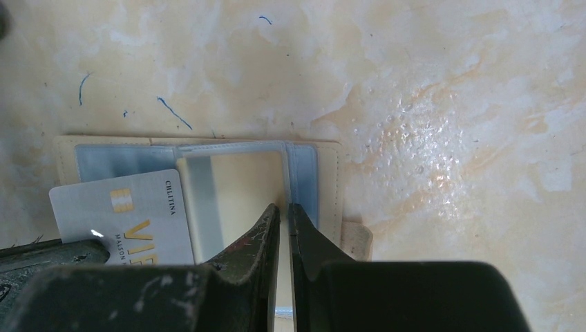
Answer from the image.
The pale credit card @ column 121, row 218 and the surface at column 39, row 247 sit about 3 cm from each other.
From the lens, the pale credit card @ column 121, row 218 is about 14 cm away.
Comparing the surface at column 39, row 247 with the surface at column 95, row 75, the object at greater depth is the surface at column 95, row 75.
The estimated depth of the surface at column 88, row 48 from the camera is 16 cm.
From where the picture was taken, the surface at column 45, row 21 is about 16 cm away.
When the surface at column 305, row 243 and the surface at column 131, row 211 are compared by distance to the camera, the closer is the surface at column 305, row 243.
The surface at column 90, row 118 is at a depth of 16 cm.
